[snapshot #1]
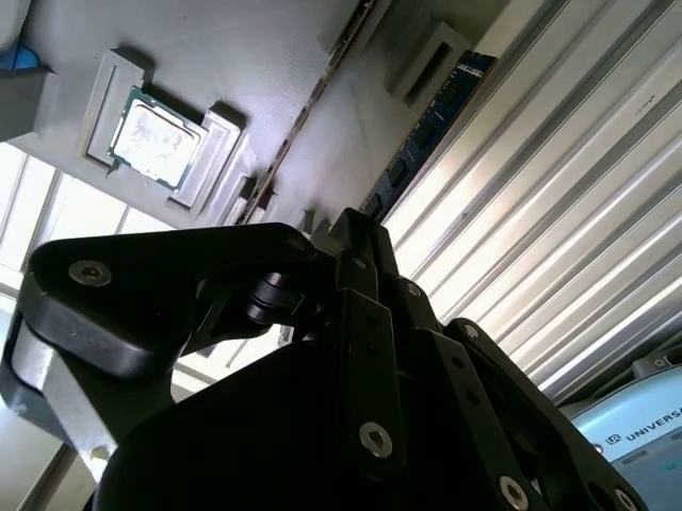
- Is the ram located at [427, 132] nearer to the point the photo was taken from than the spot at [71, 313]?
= No
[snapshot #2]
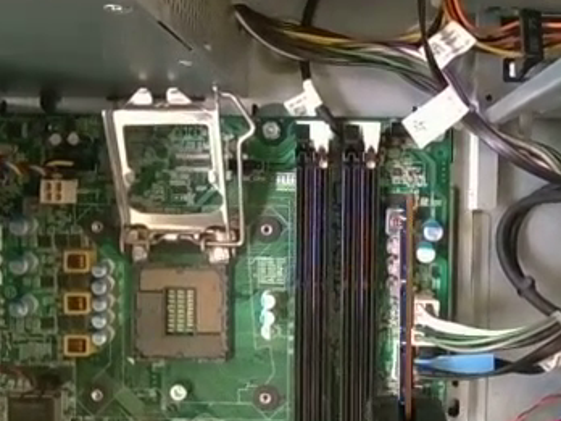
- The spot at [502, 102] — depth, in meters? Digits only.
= 0.227
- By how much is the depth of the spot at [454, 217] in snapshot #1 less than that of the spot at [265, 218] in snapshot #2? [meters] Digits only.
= 0.048
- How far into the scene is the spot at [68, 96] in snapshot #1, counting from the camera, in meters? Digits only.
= 0.197
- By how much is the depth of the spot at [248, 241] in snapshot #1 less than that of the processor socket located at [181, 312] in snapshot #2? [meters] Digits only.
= 0.191
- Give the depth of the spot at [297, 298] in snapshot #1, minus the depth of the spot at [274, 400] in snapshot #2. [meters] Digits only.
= -0.175
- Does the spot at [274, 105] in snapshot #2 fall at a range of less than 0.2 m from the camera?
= No
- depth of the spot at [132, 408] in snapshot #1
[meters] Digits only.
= 0.068
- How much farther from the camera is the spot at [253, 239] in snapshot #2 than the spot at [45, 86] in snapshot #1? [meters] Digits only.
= 0.093
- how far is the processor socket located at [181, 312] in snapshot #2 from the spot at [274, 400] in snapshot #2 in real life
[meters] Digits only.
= 0.057
